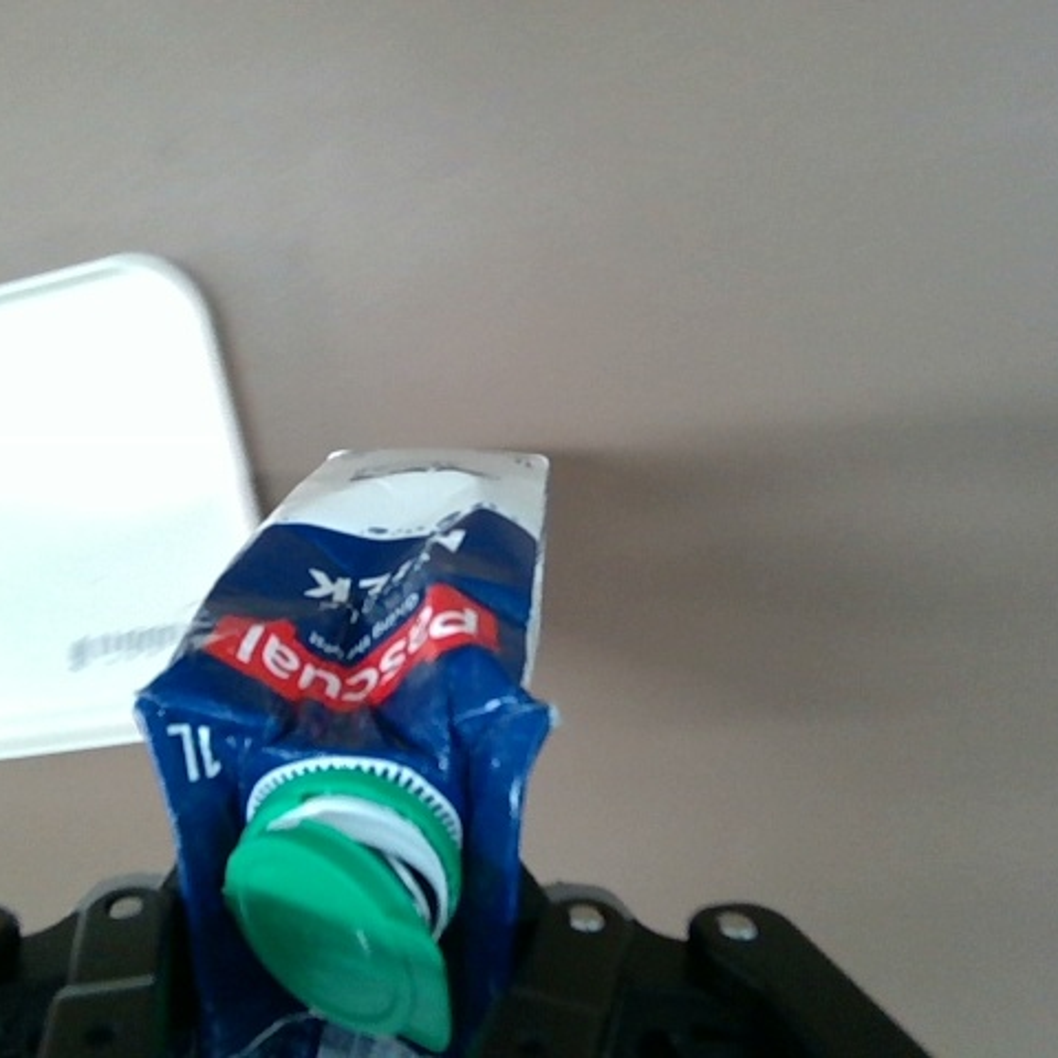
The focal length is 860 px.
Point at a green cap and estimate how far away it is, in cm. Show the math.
Pixel: (327, 913)
Endpoints: (226, 899), (451, 912)
Apparent size = √((451 - 226)² + (912 - 899)²) = 225 px
Actual size ≈ 2.9 cm
Distance = focal length · actual size / apparent size = 860 · 2.9 / 225 = 11.1 cm
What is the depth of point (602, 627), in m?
0.383
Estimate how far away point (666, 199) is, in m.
0.333
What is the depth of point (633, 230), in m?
0.338
